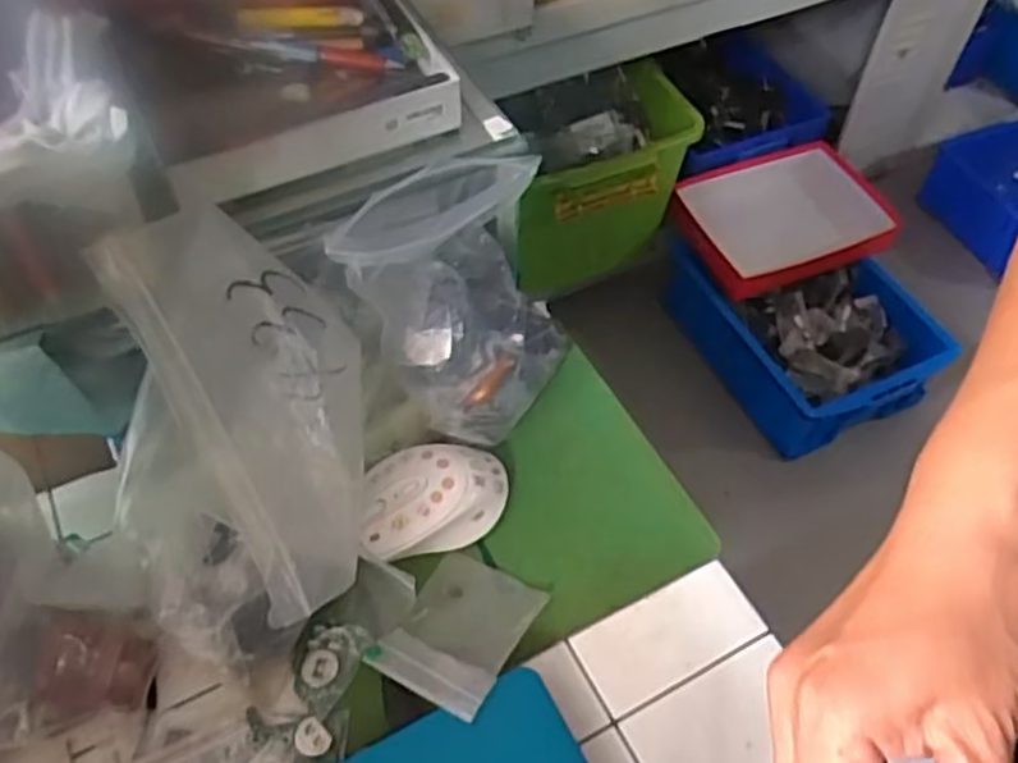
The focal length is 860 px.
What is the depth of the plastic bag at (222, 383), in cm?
43.5
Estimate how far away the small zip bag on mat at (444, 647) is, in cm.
48.0
